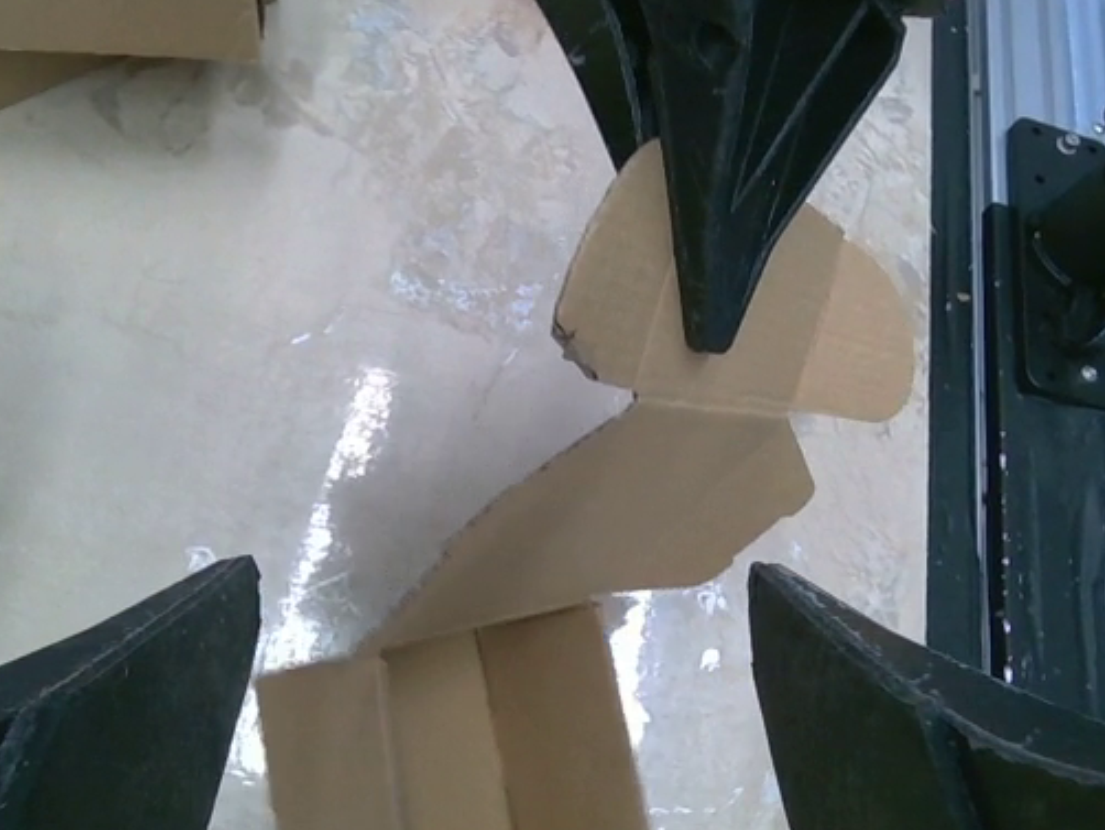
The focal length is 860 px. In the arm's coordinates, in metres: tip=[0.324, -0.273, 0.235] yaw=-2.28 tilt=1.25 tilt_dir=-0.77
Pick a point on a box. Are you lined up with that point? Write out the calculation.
Box: at (461, 811)
Spot straight below the gripper: (429, 702)
Gap right in the image ≈ 0.015 m
Gap up in the image ≈ -0.039 m
Image right, in the arm's axes = (cos(yaw), sin(yaw)) = (cos(-2.28), sin(-2.28)) = (-0.651, -0.759)
Image up, in the arm's axes = (-sin(yaw), cos(yaw)) = (0.759, -0.651)
Move = gap right · image right + gap up · image up = 0.015 · (-0.651, -0.759) + (-0.039) · (0.759, -0.651) = (-0.039, 0.014) m
Goal = tip + move = (0.324, -0.273) + (-0.039, 0.014) = (0.285, -0.259) m
Distance to move = √((-0.039)² + 0.014²) = 0.041 m
Lined up (within 0.02 m)? 0.041 ≥ 0.02, so no
